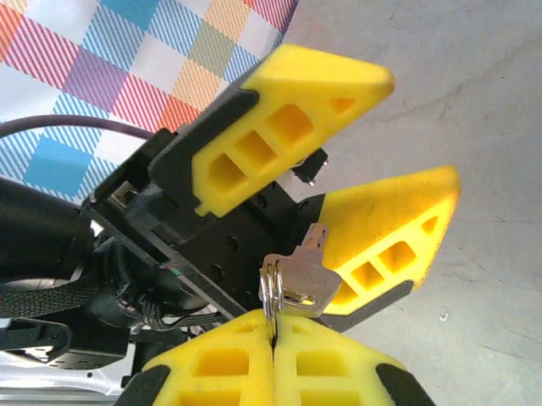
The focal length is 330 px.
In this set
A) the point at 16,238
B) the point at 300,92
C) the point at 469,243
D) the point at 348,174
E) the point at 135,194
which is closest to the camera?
the point at 300,92

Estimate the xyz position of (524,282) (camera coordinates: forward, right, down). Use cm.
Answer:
(24.2, 18.9, 5.7)

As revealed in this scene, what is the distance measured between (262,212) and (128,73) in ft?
2.028

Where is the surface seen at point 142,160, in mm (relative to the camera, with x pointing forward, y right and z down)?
(124, -46, -16)

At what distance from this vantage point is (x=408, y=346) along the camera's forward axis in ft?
0.962

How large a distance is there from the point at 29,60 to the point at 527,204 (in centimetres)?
72.3

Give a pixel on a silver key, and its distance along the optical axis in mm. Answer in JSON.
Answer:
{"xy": [298, 274], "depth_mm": 123}

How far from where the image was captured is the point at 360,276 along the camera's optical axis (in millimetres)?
117

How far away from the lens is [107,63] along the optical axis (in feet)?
2.039

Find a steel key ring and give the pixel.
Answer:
(271, 292)

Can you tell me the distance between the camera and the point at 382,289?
0.114 metres

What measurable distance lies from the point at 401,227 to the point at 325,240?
0.109 feet

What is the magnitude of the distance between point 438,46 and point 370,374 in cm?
42.3

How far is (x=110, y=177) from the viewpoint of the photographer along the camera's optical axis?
0.381 ft

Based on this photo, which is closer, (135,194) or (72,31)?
(135,194)

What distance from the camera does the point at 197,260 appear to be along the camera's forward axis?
0.382 ft

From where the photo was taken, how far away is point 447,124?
1.104 ft

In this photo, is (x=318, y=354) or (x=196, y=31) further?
(x=196, y=31)

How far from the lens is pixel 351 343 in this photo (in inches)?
2.83
